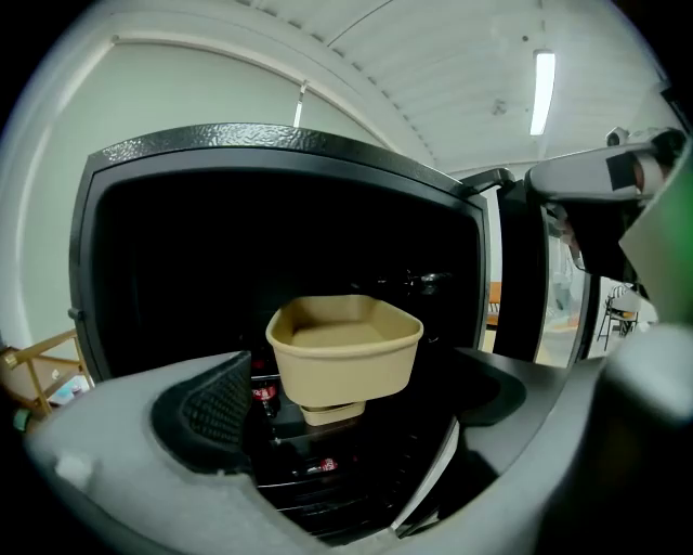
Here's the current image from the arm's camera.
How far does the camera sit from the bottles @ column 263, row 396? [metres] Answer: 0.283 m
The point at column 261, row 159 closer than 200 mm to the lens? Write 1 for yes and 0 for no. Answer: 1
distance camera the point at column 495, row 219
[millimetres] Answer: 2123 mm
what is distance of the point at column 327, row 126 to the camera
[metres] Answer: 1.163 m
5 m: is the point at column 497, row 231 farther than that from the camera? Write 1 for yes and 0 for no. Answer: 0
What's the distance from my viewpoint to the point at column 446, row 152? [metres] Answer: 2.136 m
